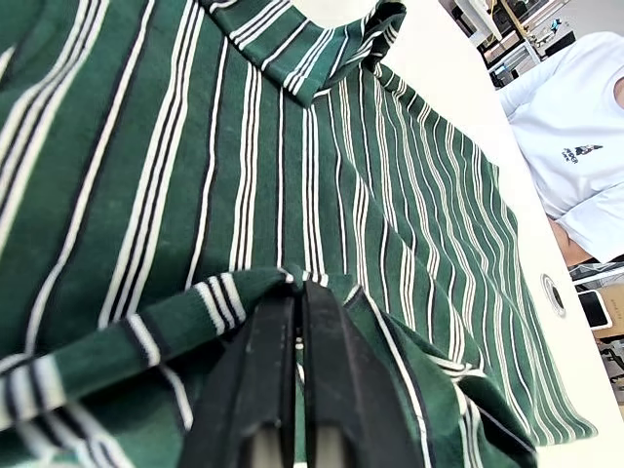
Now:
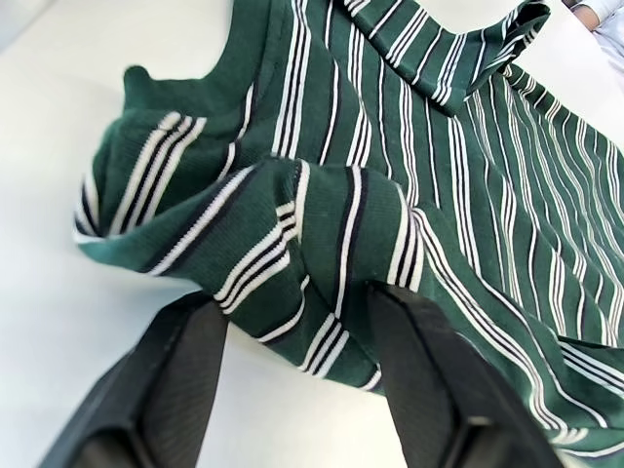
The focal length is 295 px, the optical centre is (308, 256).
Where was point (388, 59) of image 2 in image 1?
[232, 40]
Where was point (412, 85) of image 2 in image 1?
[262, 71]
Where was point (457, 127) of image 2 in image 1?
[312, 119]
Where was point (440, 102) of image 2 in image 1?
[292, 91]
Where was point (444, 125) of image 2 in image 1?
[299, 116]
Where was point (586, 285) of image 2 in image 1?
[440, 276]
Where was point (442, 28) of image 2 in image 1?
[308, 20]
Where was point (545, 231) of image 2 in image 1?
[401, 227]
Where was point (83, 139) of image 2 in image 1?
out of view
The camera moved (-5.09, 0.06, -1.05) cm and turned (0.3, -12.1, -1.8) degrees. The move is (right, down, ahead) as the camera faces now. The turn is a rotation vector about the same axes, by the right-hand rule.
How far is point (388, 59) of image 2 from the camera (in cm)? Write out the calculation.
Same point in image 1: (232, 40)
Lens distortion: small
Corrected for the turn = (232, 40) rotated by (-0.3, 12.1, 1.8) degrees = (303, 47)
Shift in x = 303 - 388 = -85 px
Pixels from centre = 303 - 308 = -5 px
Depth = (focal length * move right - pixels from centre * move ahead) / shift = (295 * (-5.09) - (-5) * (-1.05)) / (-85) = (-1501.55 - 5.25) / (-85) = -1506.8 / (-85) = 17.7 cm
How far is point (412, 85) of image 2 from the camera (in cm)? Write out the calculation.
Same point in image 1: (262, 71)
Lens distortion: small
Corrected for the turn = (262, 71) rotated by (-0.3, 12.1, 1.8) degrees = (330, 74)
Shift in x = 330 - 412 = -82 px
Pixels from centre = 330 - 308 = 22 px
Depth = (focal length * move right - pixels from centre * move ahead) / shift = (295 * (-5.09) - 22 * (-1.05)) / (-82) = (-1501.55 - (-23.1)) / (-82) = -1478.45 / (-82) = 18.0 cm
